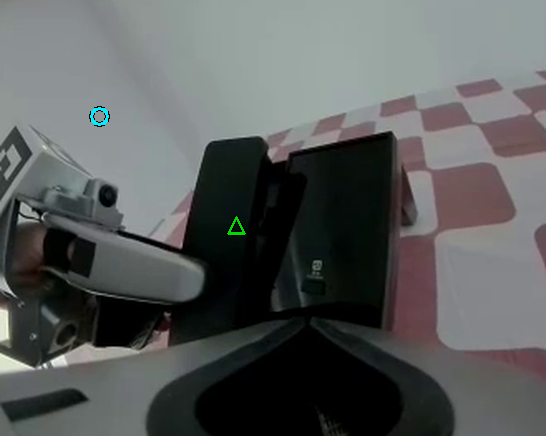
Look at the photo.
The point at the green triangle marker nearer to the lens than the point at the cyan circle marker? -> Yes
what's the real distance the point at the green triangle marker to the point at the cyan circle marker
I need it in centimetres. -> The point at the green triangle marker and the point at the cyan circle marker sit about 142.9 centimeters from each other.
